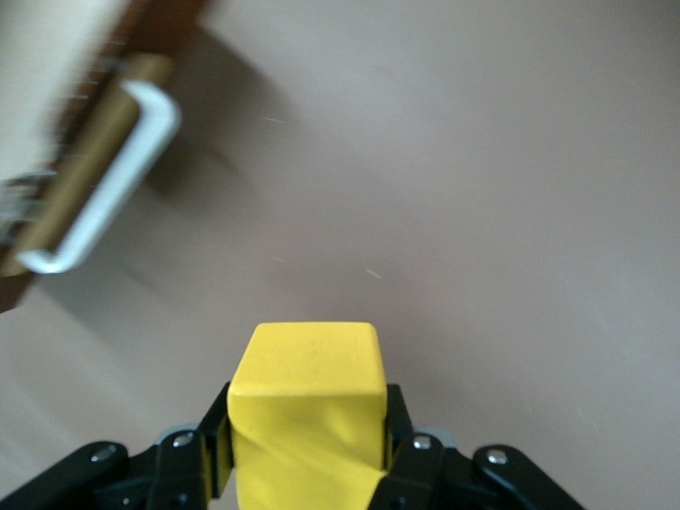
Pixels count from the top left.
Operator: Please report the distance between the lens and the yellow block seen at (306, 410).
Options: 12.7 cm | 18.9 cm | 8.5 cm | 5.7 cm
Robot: 12.7 cm
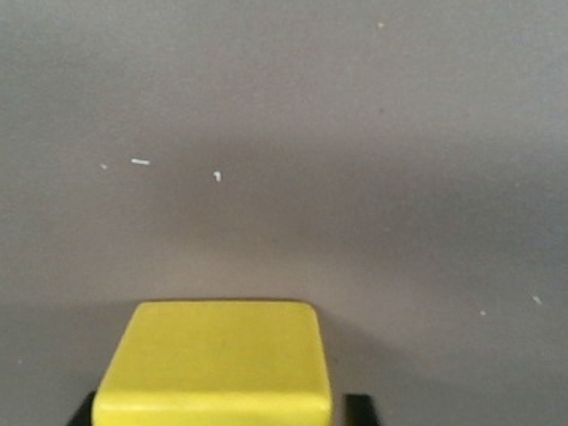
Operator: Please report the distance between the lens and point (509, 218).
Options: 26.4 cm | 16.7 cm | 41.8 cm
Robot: 16.7 cm
